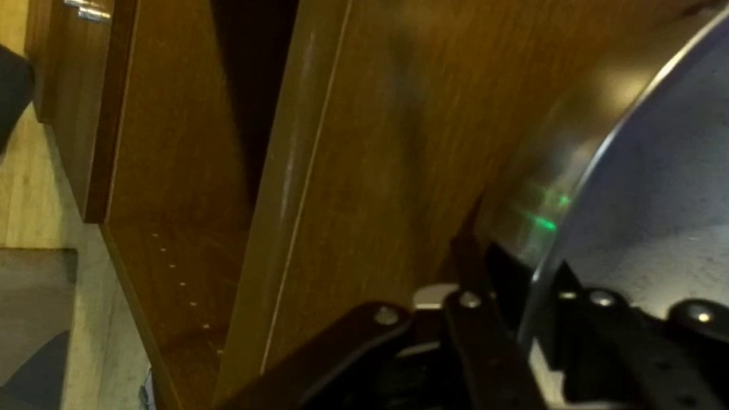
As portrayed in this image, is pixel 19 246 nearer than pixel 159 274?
No

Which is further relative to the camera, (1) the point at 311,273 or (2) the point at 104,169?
(2) the point at 104,169

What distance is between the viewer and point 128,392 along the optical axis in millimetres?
1850

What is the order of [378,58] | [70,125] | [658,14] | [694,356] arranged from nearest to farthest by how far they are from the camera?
[694,356], [378,58], [658,14], [70,125]

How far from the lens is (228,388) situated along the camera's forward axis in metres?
0.210

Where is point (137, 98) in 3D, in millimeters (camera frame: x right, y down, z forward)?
(-191, -90, 508)

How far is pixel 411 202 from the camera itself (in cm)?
19.2

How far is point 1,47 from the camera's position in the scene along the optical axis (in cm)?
135.0

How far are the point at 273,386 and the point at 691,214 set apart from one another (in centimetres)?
18.6

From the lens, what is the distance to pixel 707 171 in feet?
0.690

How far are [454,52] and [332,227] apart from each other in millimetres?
66

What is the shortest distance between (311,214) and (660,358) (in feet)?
0.353

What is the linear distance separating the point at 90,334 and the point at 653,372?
1.852m

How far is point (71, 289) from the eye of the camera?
162.7 cm

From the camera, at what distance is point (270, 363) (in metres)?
0.190

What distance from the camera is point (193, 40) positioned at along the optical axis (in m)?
0.516

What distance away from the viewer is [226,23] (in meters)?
0.527

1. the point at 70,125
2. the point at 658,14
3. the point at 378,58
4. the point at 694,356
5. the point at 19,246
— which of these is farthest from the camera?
the point at 19,246

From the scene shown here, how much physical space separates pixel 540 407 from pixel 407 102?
0.113 meters

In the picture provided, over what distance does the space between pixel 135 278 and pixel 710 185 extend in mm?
386

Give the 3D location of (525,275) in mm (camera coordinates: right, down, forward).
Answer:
(39, 17, 140)

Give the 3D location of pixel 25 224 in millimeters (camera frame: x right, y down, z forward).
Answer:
(-844, 49, 1508)

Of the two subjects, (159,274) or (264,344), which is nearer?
(264,344)
